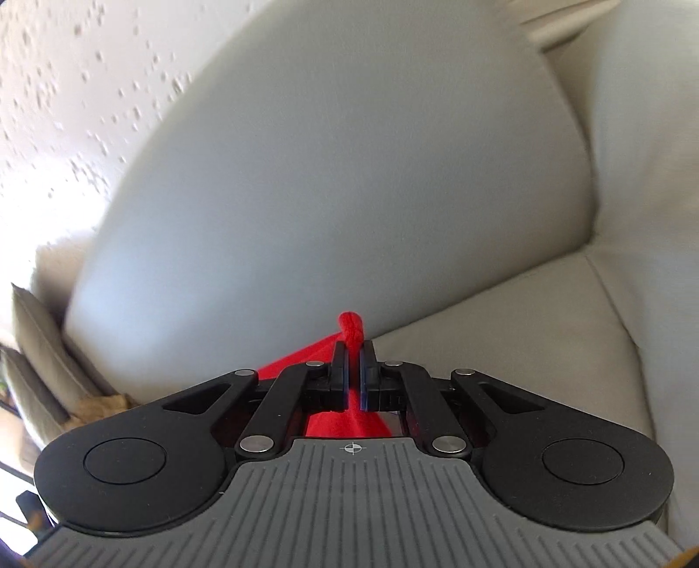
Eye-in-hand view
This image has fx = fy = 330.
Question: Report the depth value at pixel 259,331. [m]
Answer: 0.298

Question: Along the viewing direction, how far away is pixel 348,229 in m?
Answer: 0.221

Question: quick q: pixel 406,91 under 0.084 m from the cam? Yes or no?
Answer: No

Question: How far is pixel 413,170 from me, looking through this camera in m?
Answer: 0.190

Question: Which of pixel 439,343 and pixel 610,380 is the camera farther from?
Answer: pixel 439,343

